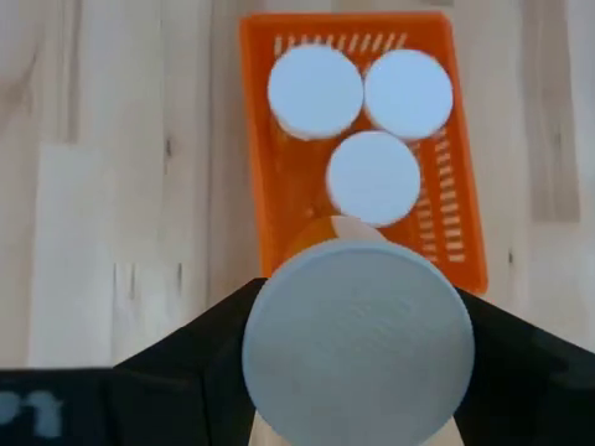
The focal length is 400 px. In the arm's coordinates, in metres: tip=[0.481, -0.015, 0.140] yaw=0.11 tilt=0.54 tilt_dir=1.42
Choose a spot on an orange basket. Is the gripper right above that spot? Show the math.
Orange basket: pixel (439, 231)
Spot straight below the gripper: (351, 297)
Gap right in the image ≈ 0.082 m
Gap up in the image ≈ 0.038 m
Image right, in the arm's axes = (cos(yaw), sin(yaw)) = (cos(0.11), sin(0.11)) = (0.994, 0.110)
Image up, in the arm's axes = (-sin(yaw), cos(yaw)) = (-0.110, 0.994)
Move = gap right × image right + gap up × image up = 0.082 × (0.994, 0.110) + 0.038 × (-0.110, 0.994) = (0.077, 0.047) m
New position = tip + move = (0.481, -0.015) + (0.077, 0.047) = (0.558, 0.032) m
Distance to move = √(0.077² + 0.047²) = 0.090 m
Lined up (within 0.02 m)? 0.090 ≥ 0.02, so no
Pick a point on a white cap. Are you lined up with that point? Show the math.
White cap: pixel (373, 177)
Spot straight below the gripper: (351, 297)
Gap right in the image ≈ 0.028 m
Gap up in the image ≈ 0.055 m
Image right, in the arm's axes = (cos(yaw), sin(yaw)) = (cos(0.11), sin(0.11)) = (0.994, 0.110)
Image up, in the arm's axes = (-sin(yaw), cos(yaw)) = (-0.110, 0.994)
Move = gap right × image right + gap up × image up = 0.028 × (0.994, 0.110) + 0.055 × (-0.110, 0.994) = (0.022, 0.058) m
New position = tip + move = (0.481, -0.015) + (0.022, 0.058) = (0.503, 0.043) m
Distance to move = √(0.022² + 0.058²) = 0.062 m
Lined up (within 0.02 m)? 0.062 ≥ 0.02, so no
